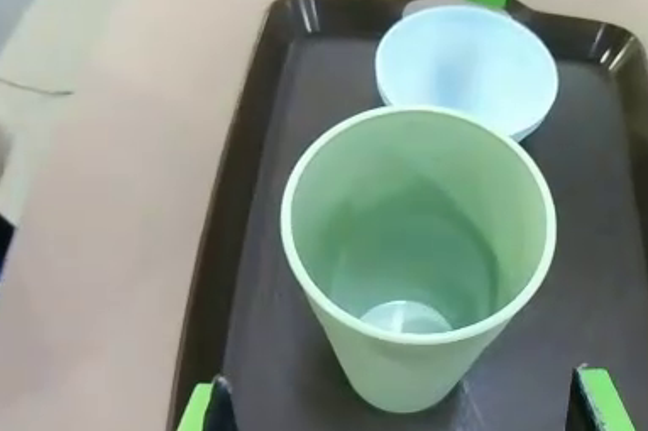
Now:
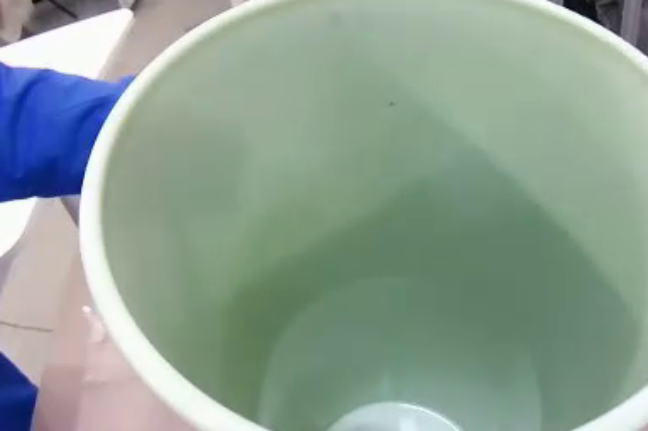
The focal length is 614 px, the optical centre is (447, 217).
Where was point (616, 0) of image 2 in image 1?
out of view
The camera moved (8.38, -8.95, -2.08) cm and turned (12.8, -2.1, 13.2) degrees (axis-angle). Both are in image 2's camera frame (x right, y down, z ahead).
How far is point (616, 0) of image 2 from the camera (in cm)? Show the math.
Same point in image 1: out of view, so can't triangulate
Estimated depth ~ 194.6 cm
